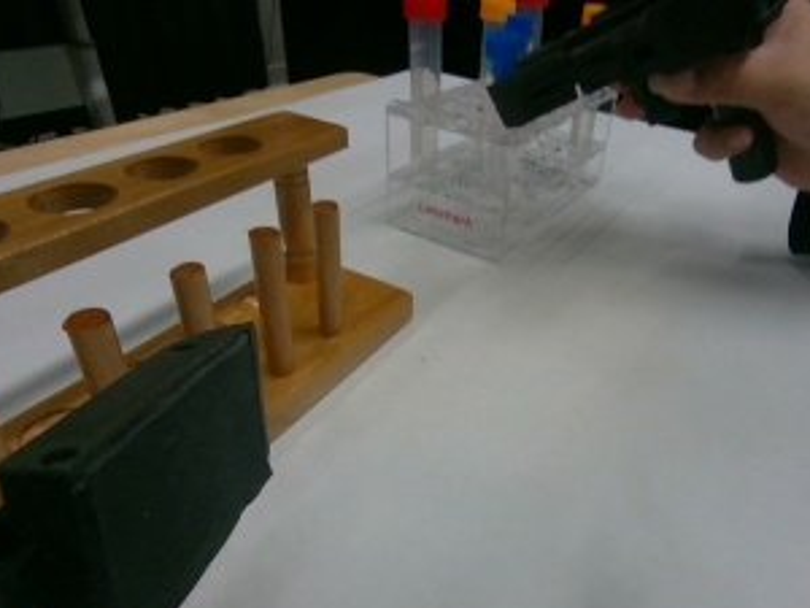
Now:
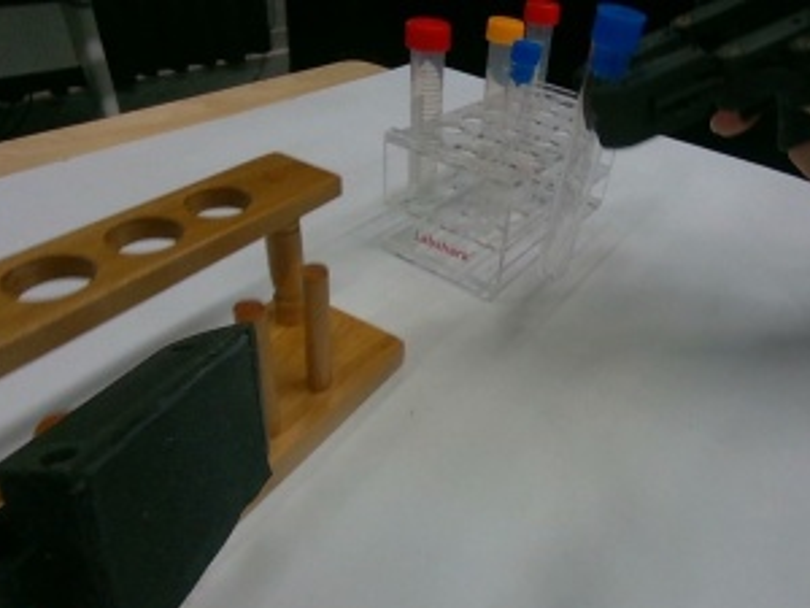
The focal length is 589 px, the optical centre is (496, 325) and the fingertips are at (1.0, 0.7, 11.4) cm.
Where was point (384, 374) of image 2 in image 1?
[396, 325]
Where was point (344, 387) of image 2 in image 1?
[355, 334]
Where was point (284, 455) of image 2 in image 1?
[299, 393]
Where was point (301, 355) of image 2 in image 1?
[313, 306]
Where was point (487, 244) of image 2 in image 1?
[490, 207]
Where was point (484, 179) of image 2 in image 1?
[485, 146]
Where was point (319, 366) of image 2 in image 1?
[332, 308]
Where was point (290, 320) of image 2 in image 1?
[301, 276]
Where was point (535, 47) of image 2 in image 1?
[528, 21]
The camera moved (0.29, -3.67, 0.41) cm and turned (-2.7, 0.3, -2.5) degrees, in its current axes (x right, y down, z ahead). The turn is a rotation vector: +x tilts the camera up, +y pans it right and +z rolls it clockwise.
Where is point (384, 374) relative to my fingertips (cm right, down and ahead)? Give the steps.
Match in image 1: (396, 325)
Lens distortion: small
With the camera's turn undone = (396, 325) rotated by (2.7, -0.3, 2.5) degrees = (393, 293)
Shift in y = 293 - 374 = -81 px
Pixels from centre = 293 - 325 = -32 px
Depth = (focal length * move down - pixels from centre * move ahead) / shift = (589 * (-3.67) - (-32) * 0.41) / (-81) = (-2161.63 - (-13.12)) / (-81) = -2148.51 / (-81) = 26.5 cm
Right of the camera = (x - centre x) * depth / focal length = (384 - 496) * 26.5 / 589 = -5.0 cm
Down from the camera = (y - centre y) * depth / focal length = (374 - 325) * 26.5 / 589 = 2.2 cm
Offset = (right, down, depth) - fingertips = (-5.0, 2.2, 26.5) - (1.0, 0.7, 11.4) = (-6.0, 1.5, 15.1) cm
Between the fingers? no
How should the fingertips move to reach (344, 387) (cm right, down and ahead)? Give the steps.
Match in image 1: (355, 334)
Lens distortion: small
With the camera's turn undone = (355, 334) rotated by (2.7, -0.3, 2.5) degrees = (352, 300)
Shift in y = 300 - 387 = -87 px
Pixels from centre = 300 - 325 = -25 px
Depth = (focal length * move down - pixels from centre * move ahead) / shift = (589 * (-3.67) - (-25) * 0.41) / (-87) = (-2161.63 - (-10.25)) / (-87) = -2151.38 / (-87) = 24.7 cm
Right of the camera = (x - centre x) * depth / focal length = (344 - 496) * 24.7 / 589 = -6.4 cm
Down from the camera = (y - centre y) * depth / focal length = (387 - 325) * 24.7 / 589 = 2.6 cm
Offset = (right, down, depth) - fingertips = (-6.4, 2.6, 24.7) - (1.0, 0.7, 11.4) = (-7.4, 1.9, 13.3) cm
Between the fingers? no
